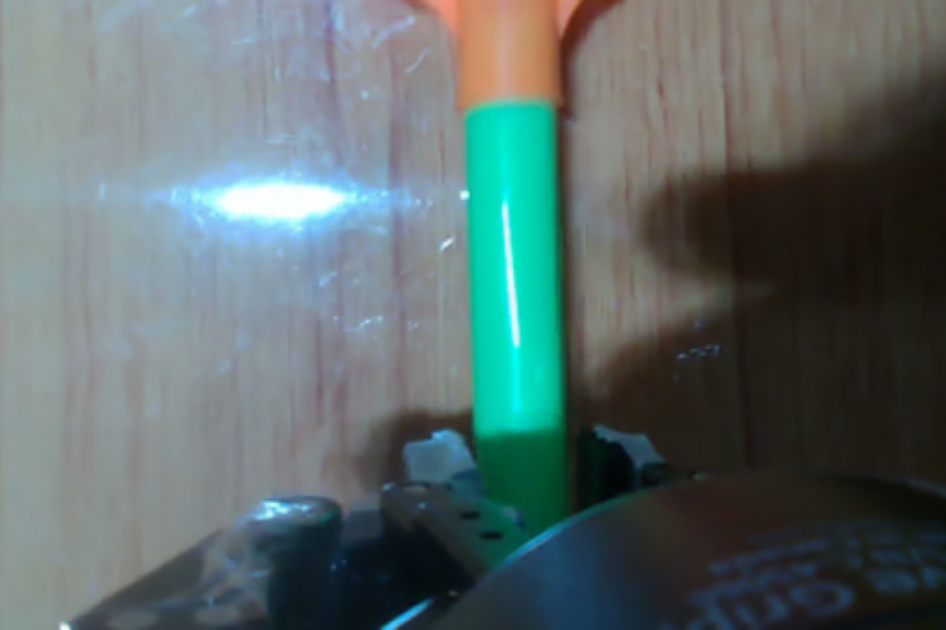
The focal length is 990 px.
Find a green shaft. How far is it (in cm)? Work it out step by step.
Position in the image: (510, 128)
Opposite edges: (473, 318), (561, 315)
Apparent span = sqrt((561 - 473)^2 + (318 - 315)^2) = 88 px
Actual span: about 1.6 cm
Distance from the camera = focal length * actual span / apparent span = 990 * 1.6 / 88 = 18.0 cm
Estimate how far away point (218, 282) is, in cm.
25.0
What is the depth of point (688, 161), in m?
0.237
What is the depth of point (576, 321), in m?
0.241
